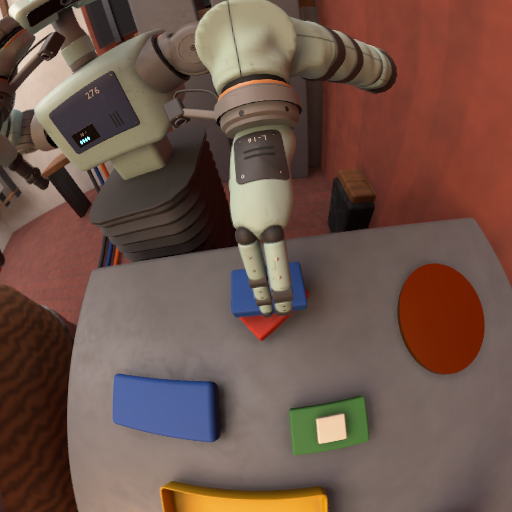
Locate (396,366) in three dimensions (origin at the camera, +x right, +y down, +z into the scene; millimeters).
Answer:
(183, 144, 219)

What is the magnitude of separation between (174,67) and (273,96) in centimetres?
29.9

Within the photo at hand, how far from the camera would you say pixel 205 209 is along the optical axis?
0.546 meters

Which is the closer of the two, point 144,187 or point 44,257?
point 144,187

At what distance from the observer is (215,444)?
19.9cm

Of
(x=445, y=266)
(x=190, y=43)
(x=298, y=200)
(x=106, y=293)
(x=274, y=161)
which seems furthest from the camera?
(x=298, y=200)

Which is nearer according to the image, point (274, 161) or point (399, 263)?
point (274, 161)

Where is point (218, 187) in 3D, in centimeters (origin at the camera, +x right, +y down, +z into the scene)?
(-12.8, -23.5, 71.7)

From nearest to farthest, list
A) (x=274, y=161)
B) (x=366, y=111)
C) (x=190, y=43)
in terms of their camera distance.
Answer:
(x=274, y=161)
(x=190, y=43)
(x=366, y=111)

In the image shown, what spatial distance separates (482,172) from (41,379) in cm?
123.2

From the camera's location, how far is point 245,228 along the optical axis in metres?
0.136

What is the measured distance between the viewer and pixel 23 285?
1666 mm

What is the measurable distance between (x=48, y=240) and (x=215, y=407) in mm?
3364

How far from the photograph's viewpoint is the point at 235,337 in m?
0.280

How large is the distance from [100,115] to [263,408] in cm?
55.6

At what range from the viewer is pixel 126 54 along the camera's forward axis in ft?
0.668

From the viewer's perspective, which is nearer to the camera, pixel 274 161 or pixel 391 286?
pixel 274 161

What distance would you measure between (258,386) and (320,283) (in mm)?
166

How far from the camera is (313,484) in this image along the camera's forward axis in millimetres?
152

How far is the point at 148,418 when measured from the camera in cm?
20.0

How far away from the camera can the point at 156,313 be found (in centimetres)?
31.5

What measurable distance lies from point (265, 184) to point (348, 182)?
1.030m

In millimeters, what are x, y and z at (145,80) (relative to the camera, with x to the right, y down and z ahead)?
(-186, -296, 251)
